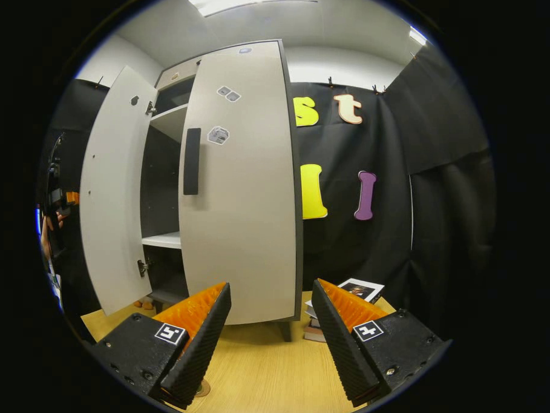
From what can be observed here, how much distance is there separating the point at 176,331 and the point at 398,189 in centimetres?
107.1

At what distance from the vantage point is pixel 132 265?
388 millimetres

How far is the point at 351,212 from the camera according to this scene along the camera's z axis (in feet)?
2.738

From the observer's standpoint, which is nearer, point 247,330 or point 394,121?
point 247,330

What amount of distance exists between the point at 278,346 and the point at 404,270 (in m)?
0.903

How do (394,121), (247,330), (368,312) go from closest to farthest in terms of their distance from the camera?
(368,312) < (247,330) < (394,121)

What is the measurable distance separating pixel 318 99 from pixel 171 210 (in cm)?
99.8

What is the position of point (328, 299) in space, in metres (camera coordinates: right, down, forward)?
(0.038, 0.070, 0.105)

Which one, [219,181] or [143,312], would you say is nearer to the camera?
[219,181]

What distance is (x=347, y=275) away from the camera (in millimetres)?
835

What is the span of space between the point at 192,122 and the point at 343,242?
2.721 feet

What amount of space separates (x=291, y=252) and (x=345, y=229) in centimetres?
59.0

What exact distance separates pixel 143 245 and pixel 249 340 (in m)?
0.463

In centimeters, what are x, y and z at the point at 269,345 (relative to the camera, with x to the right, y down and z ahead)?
(-0.7, 40.2, 33.3)

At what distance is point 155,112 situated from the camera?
454 millimetres

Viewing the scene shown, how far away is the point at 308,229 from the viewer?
83.5 centimetres

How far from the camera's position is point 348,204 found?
83.5cm

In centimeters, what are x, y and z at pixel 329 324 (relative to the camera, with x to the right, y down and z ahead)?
(3.6, 8.3, 8.7)

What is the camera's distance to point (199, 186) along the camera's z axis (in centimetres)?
29.7

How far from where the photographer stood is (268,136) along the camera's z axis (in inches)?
13.29

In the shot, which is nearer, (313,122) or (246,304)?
(246,304)

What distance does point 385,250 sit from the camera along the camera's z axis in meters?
0.823

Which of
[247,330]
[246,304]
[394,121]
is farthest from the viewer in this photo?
[394,121]
